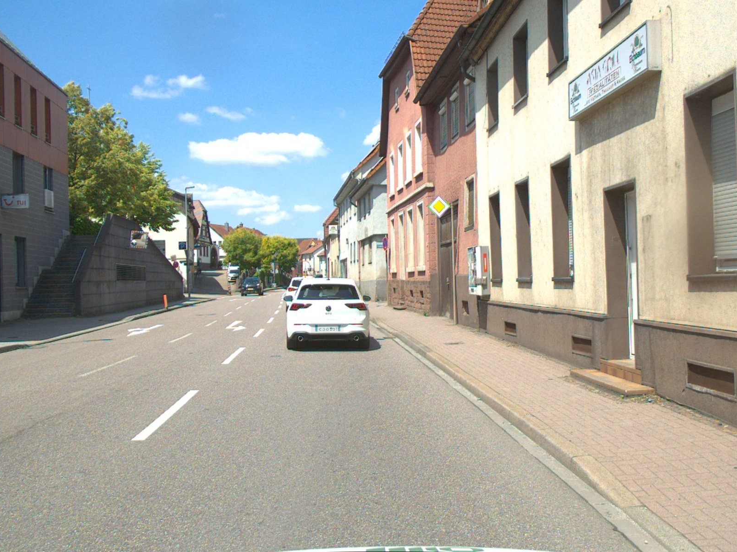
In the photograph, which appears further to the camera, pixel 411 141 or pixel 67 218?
pixel 67 218

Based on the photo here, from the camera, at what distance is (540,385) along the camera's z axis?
9461 millimetres

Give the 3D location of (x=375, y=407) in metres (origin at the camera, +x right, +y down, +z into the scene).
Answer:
(0.08, 1.48, 8.74)

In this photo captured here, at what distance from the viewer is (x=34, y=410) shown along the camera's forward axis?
871 centimetres

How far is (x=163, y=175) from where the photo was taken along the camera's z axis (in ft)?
180

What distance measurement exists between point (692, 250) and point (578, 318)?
3.24 meters

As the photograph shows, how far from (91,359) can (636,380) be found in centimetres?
1072

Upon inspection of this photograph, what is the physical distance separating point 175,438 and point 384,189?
31828mm

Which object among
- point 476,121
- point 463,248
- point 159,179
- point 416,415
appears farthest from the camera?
point 159,179

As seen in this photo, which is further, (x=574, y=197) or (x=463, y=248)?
(x=463, y=248)

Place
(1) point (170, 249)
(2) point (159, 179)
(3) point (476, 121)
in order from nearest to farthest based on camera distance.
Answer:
(3) point (476, 121) → (2) point (159, 179) → (1) point (170, 249)

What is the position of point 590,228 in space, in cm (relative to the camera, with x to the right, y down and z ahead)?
(298, -60, 990)

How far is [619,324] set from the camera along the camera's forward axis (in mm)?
9324

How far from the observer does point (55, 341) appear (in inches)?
801

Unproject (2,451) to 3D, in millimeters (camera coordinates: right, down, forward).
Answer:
(-3228, 1480, 6650)

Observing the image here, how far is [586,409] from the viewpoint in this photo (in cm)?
766

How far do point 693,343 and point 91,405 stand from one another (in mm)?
6766

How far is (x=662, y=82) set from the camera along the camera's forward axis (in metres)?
7.75

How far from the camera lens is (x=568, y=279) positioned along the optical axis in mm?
10762

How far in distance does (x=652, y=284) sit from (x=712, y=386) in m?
1.60

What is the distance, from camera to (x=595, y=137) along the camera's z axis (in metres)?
9.62

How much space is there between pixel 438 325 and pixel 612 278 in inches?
432

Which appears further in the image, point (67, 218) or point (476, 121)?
point (67, 218)
